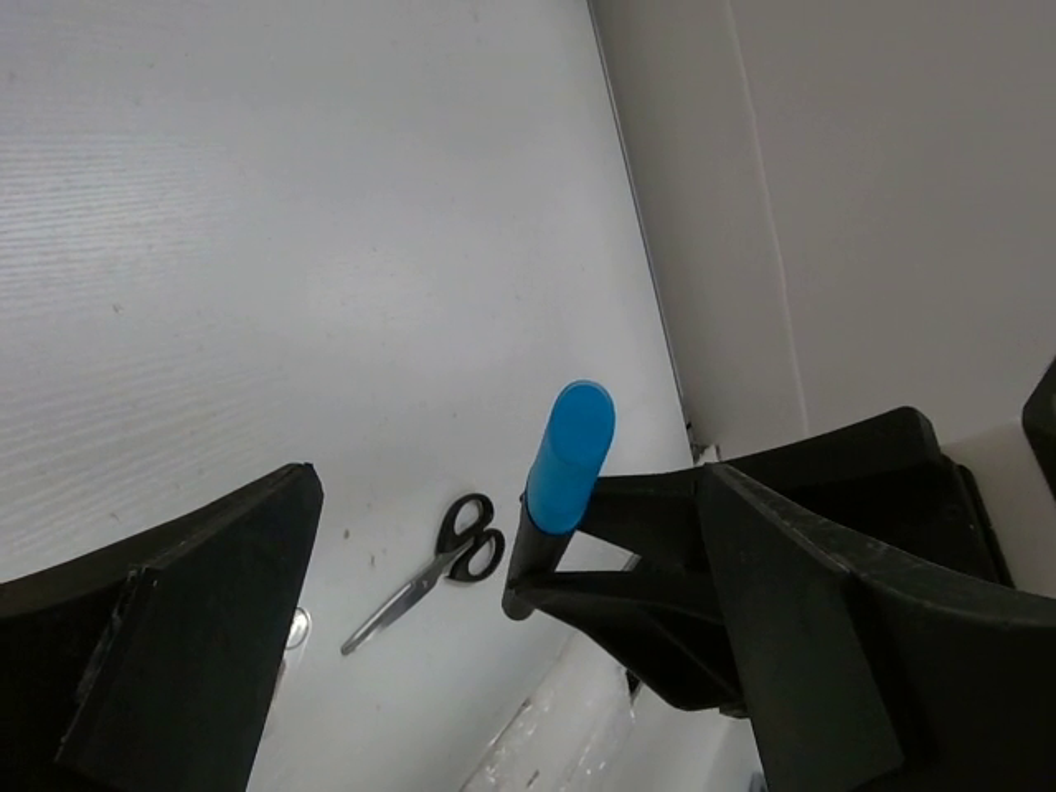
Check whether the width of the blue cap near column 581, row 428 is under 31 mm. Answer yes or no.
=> yes
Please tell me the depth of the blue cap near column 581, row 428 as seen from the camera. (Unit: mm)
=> around 155 mm
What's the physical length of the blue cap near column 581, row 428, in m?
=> around 0.04 m
